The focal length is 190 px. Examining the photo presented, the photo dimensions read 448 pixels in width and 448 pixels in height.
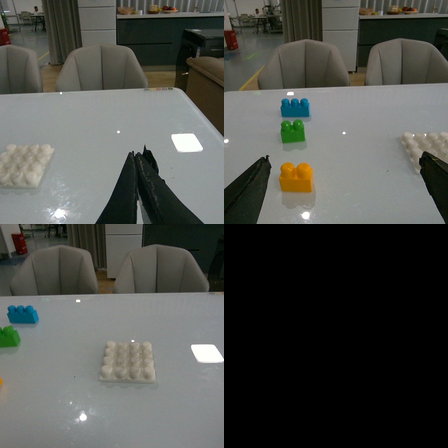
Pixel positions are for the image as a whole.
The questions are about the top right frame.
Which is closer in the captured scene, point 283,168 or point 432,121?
point 283,168

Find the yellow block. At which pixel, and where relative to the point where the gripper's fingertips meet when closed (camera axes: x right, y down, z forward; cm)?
[297,177], offset (-7.9, 10.7, 25.9)

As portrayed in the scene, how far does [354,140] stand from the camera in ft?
1.743

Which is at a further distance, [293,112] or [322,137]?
[293,112]

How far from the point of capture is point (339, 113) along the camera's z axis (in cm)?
67.2

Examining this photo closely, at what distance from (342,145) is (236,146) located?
29.6 cm

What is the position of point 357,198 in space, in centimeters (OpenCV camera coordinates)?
(4.3, 17.2, 36.8)

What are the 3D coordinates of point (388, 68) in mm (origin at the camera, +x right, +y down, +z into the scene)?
(274, -229, 1000)

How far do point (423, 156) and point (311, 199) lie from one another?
31.6cm

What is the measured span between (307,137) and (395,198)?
0.917ft

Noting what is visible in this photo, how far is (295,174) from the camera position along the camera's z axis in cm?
36.3

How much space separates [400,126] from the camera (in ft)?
1.973

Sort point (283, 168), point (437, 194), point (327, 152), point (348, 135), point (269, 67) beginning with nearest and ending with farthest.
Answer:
point (437, 194), point (283, 168), point (327, 152), point (348, 135), point (269, 67)

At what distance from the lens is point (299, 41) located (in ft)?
3.157

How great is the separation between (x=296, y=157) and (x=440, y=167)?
0.416 meters

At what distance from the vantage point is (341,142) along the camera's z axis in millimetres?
526

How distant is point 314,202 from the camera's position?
1.171ft

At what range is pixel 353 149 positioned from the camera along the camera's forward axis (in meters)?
0.497
